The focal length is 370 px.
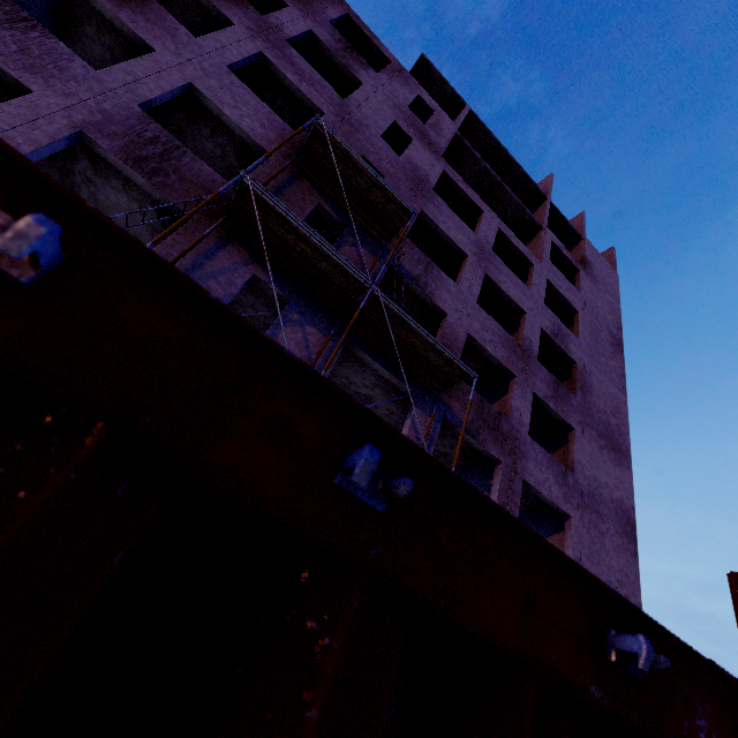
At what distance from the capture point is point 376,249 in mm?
12961

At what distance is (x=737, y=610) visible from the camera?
19594mm

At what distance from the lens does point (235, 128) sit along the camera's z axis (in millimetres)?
11484

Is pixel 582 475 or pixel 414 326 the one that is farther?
pixel 582 475

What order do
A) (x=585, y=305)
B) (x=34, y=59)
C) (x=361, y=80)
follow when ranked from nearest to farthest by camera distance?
(x=34, y=59)
(x=361, y=80)
(x=585, y=305)

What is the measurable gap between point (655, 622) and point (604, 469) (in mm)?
19250

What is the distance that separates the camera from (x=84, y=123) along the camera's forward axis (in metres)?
8.67

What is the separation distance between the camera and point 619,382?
67.7 ft

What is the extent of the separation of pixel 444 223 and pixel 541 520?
13247 millimetres

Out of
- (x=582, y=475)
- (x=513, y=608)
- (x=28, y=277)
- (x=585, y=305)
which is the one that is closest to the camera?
(x=28, y=277)

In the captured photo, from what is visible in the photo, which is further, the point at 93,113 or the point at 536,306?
the point at 536,306

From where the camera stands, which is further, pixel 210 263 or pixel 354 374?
pixel 354 374

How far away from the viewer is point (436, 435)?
11469mm

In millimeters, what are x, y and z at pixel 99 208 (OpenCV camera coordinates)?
(-8129, -4857, 11141)

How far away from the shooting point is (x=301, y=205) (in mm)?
11672

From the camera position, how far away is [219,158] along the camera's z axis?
13.0 m

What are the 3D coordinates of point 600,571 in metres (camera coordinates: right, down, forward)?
(8.57, 7.50, 13.67)

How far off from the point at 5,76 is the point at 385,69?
51.0ft

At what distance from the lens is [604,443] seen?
17234 mm

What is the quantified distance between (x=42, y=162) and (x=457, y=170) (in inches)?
761

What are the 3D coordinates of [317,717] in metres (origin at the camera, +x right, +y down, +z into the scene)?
(-0.04, 0.27, 0.29)

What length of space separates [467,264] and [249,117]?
9770mm

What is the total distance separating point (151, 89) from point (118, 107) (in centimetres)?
134
